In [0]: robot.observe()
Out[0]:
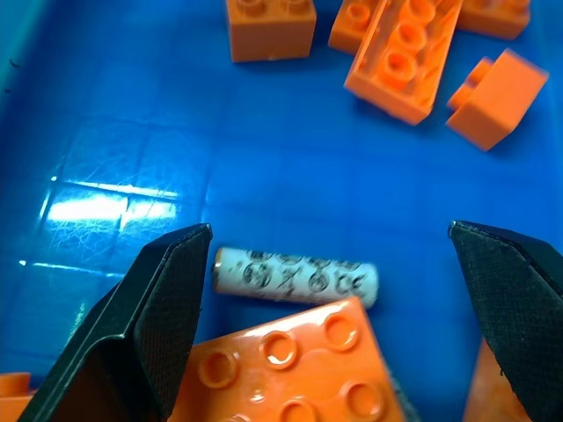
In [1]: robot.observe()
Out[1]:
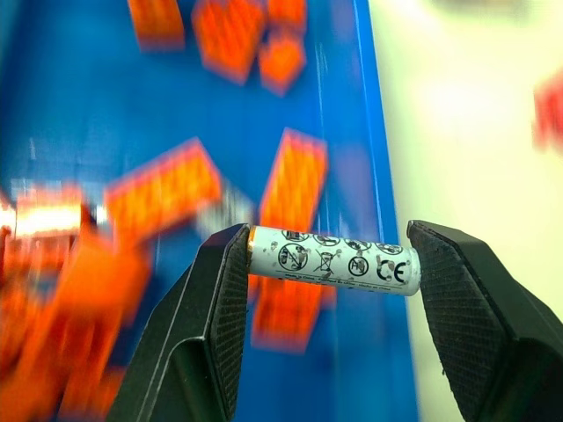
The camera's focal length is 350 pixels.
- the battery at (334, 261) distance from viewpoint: 91 mm
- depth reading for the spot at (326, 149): 234 mm
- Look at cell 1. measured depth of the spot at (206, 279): 69 mm
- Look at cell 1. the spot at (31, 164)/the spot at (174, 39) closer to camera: The spot at (31, 164)
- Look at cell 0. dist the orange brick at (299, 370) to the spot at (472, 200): 86 mm
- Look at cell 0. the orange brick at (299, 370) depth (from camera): 83 mm
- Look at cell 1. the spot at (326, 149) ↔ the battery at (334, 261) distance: 154 mm
